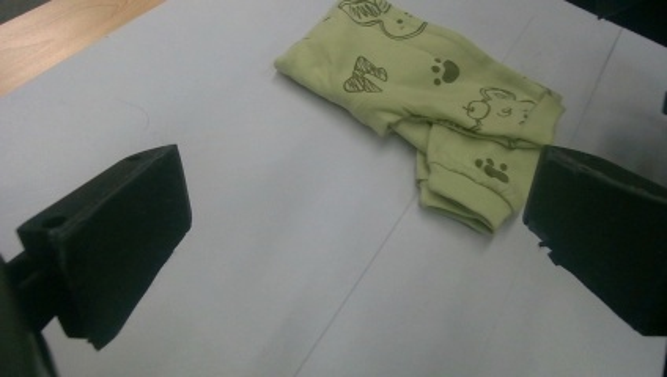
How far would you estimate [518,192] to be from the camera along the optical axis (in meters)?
0.247

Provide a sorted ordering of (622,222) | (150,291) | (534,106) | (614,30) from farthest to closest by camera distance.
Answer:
(614,30) > (534,106) > (150,291) > (622,222)

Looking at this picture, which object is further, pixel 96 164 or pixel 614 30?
pixel 614 30

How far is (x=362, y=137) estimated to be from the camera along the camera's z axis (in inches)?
11.23

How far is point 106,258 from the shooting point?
62mm

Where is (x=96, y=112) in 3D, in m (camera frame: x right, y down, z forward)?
(-0.184, -0.060, 0.264)

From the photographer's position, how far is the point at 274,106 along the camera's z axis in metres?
0.288

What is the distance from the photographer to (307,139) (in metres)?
0.277

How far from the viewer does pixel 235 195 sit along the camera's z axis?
0.247m

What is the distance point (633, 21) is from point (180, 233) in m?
0.559

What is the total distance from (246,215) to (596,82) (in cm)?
38.0

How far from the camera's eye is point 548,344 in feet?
0.749

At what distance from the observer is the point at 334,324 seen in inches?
8.51

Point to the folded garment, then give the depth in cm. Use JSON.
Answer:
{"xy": [428, 98], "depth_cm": 27.9}

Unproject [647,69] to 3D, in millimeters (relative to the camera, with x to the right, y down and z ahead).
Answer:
(344, -131, 372)

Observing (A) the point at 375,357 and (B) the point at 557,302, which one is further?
(B) the point at 557,302

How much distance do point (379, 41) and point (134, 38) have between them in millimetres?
219

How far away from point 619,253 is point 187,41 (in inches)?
13.35
